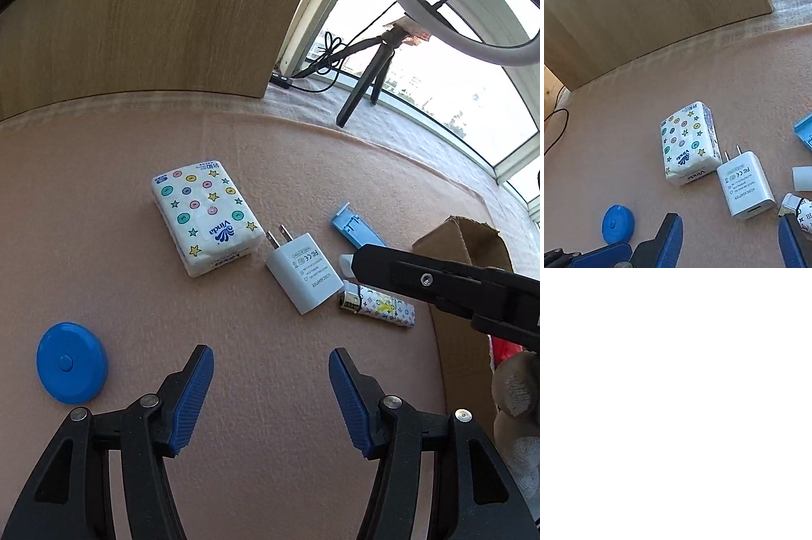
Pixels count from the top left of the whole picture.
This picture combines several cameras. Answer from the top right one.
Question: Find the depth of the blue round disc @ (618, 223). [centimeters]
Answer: The camera is 27.7 centimeters from the blue round disc @ (618, 223).

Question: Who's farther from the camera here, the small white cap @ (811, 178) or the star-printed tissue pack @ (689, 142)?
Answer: The more distant is the star-printed tissue pack.

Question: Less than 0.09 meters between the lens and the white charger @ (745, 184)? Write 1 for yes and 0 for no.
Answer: 0

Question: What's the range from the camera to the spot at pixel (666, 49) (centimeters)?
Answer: It's 42.4 centimeters away.

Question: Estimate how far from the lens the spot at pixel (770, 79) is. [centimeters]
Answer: Close to 25.3 centimeters.

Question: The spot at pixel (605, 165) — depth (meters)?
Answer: It's roughly 0.373 meters from the lens.

